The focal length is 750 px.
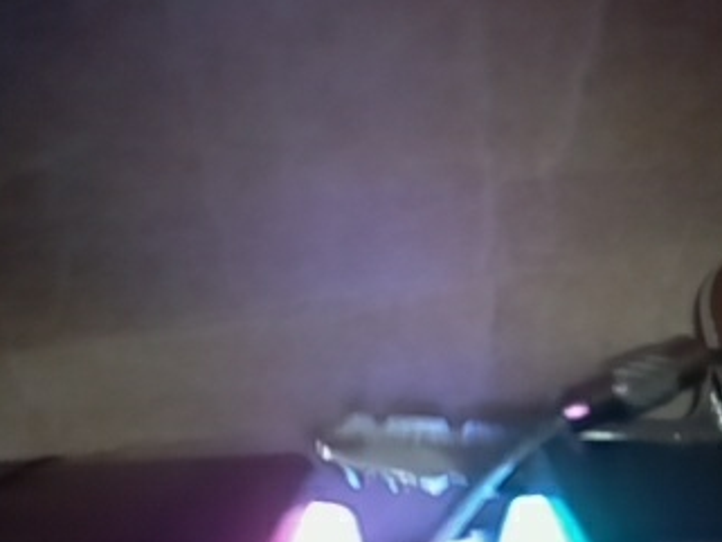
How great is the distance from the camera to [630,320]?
0.074 meters

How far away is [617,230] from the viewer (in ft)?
0.233

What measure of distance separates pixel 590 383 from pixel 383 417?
2.1cm

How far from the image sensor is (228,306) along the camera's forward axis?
0.220ft

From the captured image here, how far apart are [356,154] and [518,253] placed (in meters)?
0.019

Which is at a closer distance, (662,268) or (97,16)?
(97,16)

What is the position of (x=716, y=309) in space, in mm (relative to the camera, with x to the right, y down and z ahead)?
(38, 4, 77)

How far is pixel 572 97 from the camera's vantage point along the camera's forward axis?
0.206 ft

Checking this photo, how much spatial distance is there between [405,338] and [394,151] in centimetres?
1.8

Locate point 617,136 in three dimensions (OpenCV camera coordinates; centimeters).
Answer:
(2.3, -1.2, 6.6)

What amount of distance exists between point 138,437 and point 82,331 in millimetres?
10

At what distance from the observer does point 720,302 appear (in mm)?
77

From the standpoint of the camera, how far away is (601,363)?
0.074m

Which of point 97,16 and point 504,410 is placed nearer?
point 97,16

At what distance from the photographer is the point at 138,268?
0.211ft

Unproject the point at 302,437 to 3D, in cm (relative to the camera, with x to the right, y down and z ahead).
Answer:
(-0.5, 1.5, 6.7)

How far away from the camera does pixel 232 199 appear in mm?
63

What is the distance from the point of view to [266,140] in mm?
60

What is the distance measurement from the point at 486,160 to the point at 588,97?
0.010 metres
